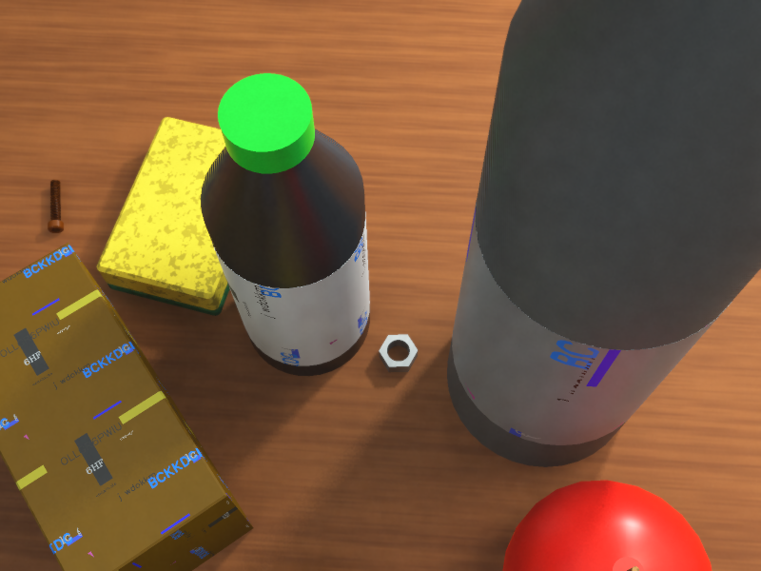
- The bottle @ (288,227) or the sponge @ (168,225), which one's closer?
- the bottle
- What distance is the point at (204,23) from the camera at?
- 52.1 cm
- What's the camera depth reading for the nut @ (398,342)?
- 43.4 cm
- What's the 3D distance the bottle @ (288,227) to the sponge @ (168,225)?
- 14.6 cm
- What's the camera's distance to the point at (366,460)?
- 41.6 cm
- What's the depth of the bolt @ (55,208) in this frame?
- 46.5 cm
- Say the depth of the point at (311,299).
- 35.2 cm
